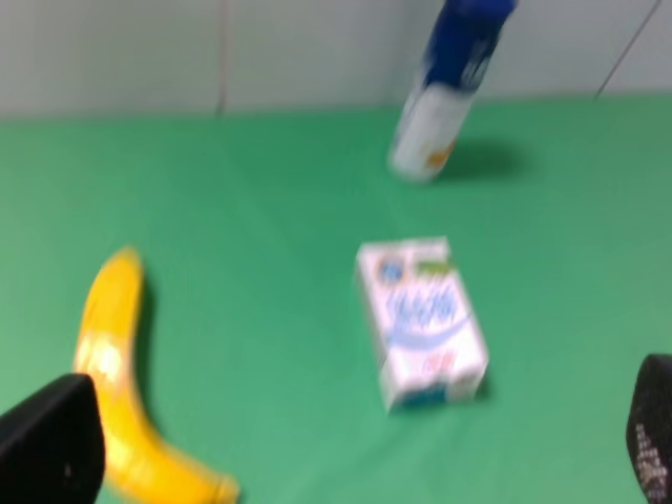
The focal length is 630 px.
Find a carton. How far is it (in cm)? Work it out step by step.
Pixel: (422, 323)
Edges: (371, 330), (471, 310)
Span in the image = √((471 - 371)² + (330 - 310)²) = 102 px
Physical span ≈ 6.4 cm
Distance from the camera = focal length × physical span / span in the image = 630 × 6.4 / 102 = 39.5 cm
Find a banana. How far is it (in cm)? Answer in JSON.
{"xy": [124, 394], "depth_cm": 35.0}
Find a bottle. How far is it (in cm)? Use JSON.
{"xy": [445, 90], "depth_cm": 44.6}
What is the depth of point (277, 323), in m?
0.42
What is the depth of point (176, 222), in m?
0.45
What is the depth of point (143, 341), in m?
0.40
